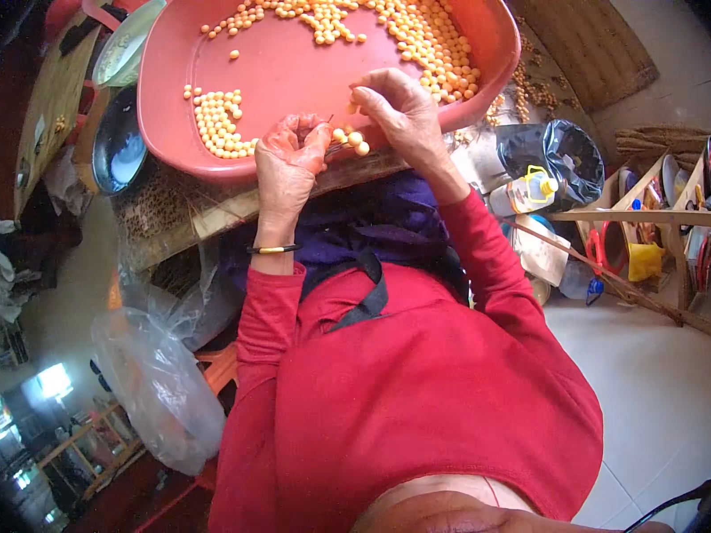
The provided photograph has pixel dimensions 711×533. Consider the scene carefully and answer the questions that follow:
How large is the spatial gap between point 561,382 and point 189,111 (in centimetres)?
55.4

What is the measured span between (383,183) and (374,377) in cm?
28.6

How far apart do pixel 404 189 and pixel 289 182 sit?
202 millimetres

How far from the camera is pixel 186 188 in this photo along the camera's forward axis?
34.5 centimetres

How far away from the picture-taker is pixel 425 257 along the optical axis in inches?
15.48

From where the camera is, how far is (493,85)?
237 millimetres

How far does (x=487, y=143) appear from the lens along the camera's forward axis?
29.78 inches

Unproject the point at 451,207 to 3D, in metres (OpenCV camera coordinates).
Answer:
(0.109, -0.068, 0.294)

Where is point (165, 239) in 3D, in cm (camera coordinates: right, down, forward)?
(-31.2, -4.5, 36.9)

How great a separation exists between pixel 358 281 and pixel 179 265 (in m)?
0.600

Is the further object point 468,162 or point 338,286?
point 468,162

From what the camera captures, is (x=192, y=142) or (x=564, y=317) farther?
(x=564, y=317)

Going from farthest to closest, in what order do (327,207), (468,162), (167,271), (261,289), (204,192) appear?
(468,162)
(167,271)
(327,207)
(204,192)
(261,289)

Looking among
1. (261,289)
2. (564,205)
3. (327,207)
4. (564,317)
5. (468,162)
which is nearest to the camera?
(261,289)

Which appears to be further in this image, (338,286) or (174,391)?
(174,391)

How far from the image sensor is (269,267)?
0.283m

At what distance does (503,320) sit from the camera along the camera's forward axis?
0.262 m

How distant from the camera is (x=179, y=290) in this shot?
0.651 m

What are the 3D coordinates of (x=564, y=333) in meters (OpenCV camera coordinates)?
(0.512, 0.165, 0.512)

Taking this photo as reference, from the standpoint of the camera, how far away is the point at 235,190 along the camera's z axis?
0.347 metres

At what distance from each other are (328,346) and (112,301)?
106.3 cm

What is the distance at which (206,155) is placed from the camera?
0.320 m

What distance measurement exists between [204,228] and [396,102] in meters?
0.311
